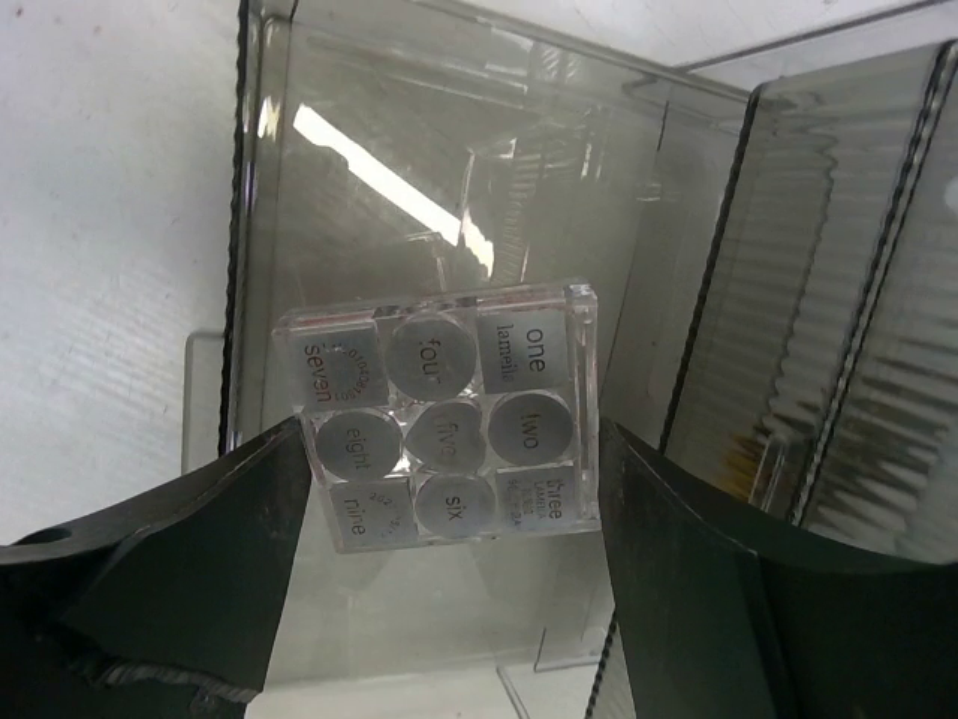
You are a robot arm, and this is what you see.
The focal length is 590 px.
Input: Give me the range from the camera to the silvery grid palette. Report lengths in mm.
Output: about 136 mm
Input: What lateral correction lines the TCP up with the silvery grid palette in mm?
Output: left 2 mm
